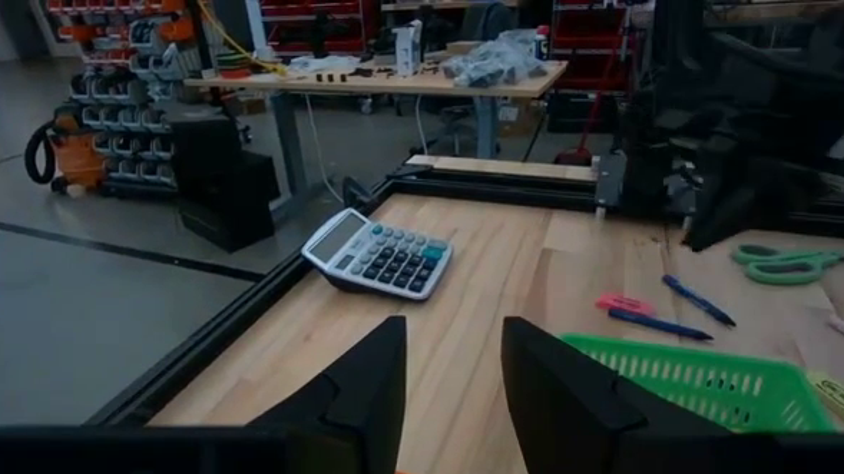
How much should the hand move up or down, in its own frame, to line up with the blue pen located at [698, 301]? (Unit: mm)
131 millimeters down
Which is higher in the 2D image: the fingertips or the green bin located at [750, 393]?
the fingertips
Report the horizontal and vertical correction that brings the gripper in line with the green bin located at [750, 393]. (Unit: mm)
204 millimeters right / 127 millimeters down
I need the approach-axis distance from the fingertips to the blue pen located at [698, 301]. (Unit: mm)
approximately 308 millimeters
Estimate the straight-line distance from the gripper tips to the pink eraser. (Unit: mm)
approximately 386 millimeters
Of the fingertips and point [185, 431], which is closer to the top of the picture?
the fingertips
